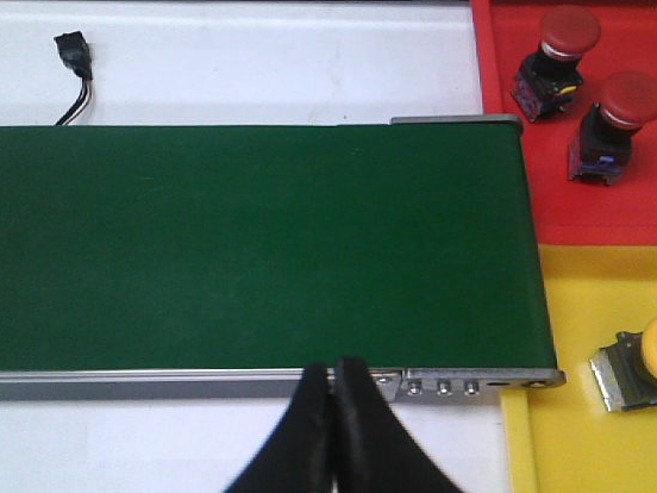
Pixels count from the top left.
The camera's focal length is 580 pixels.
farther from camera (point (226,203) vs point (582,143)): Point (582,143).
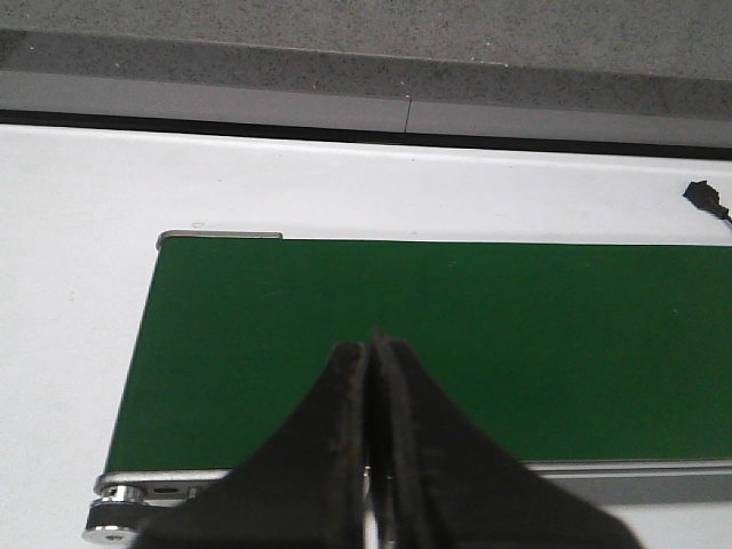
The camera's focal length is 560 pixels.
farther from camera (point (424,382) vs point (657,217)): Point (657,217).
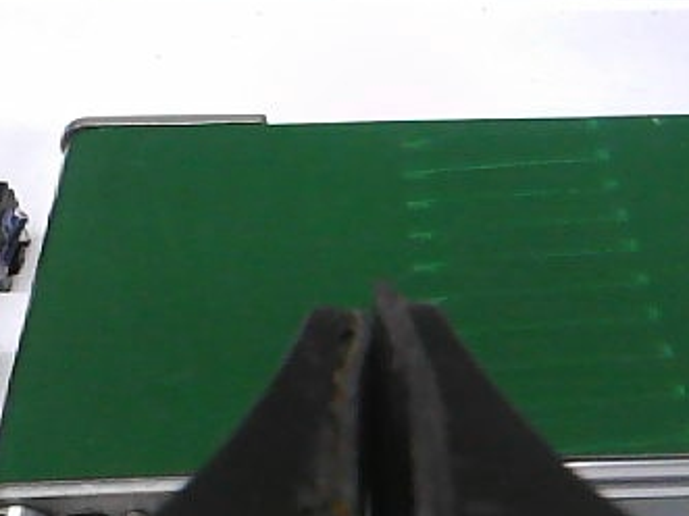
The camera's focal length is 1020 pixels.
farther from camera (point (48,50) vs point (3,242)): Point (48,50).
